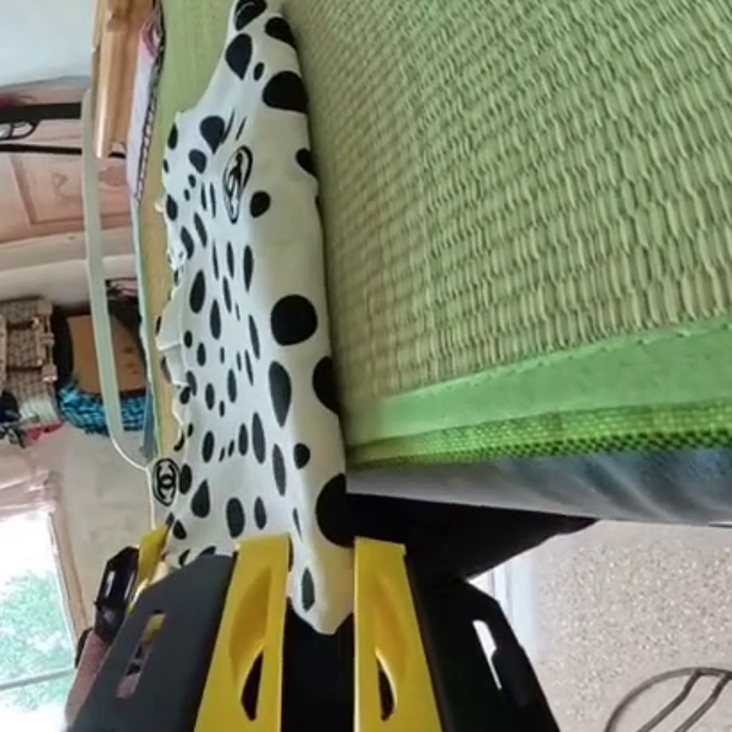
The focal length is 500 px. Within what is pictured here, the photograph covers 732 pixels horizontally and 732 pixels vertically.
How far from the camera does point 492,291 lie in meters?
0.164

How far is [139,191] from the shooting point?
0.815 meters

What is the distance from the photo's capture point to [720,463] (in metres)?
0.111

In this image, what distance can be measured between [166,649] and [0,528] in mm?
3232

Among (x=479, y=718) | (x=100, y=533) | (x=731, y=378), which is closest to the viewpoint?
(x=479, y=718)

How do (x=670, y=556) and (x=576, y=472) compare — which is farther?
(x=670, y=556)

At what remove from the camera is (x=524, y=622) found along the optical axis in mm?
1021

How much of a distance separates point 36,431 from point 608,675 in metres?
2.733

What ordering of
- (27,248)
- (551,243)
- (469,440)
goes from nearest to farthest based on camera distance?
(551,243), (469,440), (27,248)

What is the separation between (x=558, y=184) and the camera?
0.141 meters

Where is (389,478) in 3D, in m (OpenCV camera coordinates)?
(0.012, 0.055, 0.245)

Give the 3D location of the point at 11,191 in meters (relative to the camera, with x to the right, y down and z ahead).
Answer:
(-1.126, -0.688, 1.446)

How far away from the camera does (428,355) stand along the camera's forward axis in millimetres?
194

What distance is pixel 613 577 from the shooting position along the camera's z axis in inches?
32.95

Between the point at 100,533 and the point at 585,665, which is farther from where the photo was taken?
the point at 100,533

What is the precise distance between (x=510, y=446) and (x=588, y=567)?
0.901m

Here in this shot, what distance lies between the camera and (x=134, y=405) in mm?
2286

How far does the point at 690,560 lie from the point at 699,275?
0.836 meters

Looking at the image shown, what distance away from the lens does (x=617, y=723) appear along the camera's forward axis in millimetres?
765

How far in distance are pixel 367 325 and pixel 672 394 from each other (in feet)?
0.488

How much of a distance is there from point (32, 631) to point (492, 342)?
3405 millimetres

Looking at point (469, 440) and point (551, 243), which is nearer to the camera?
point (551, 243)

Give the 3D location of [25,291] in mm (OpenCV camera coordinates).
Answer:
(-1465, -445, 1976)
